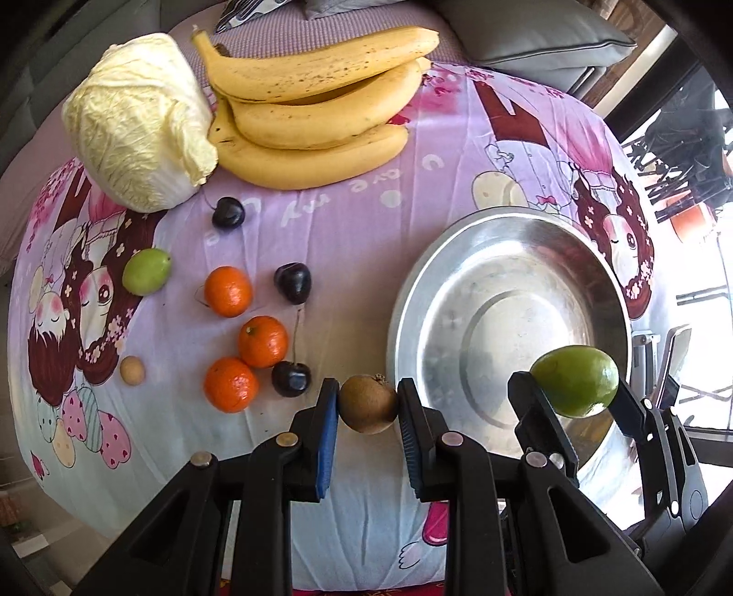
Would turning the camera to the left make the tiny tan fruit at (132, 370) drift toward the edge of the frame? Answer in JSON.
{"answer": "no"}
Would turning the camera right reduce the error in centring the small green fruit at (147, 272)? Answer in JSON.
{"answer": "no"}
